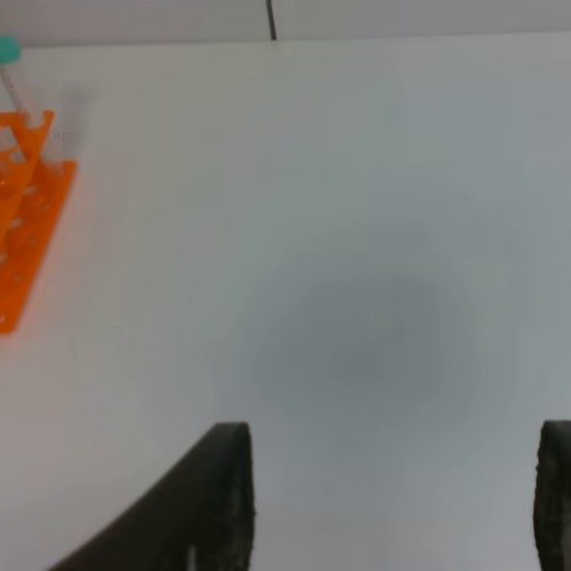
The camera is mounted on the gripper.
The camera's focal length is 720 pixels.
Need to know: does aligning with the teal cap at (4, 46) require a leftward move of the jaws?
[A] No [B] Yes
B

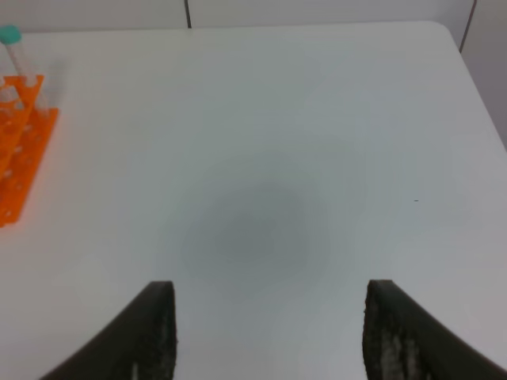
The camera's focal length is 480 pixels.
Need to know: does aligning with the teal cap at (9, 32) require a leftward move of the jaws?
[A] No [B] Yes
B

